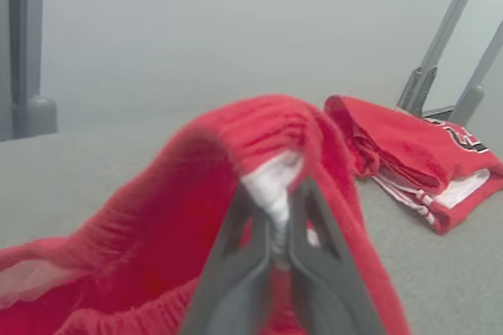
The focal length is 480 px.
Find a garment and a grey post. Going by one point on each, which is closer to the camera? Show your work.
Garment: pixel (436, 168), depth ≈ 49.1 cm
Grey post: pixel (470, 95), depth ≈ 114.0 cm
Depths: 49.1 < 114.0
Answer: garment
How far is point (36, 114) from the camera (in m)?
0.67
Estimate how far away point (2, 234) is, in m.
0.30
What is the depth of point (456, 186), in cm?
50.6
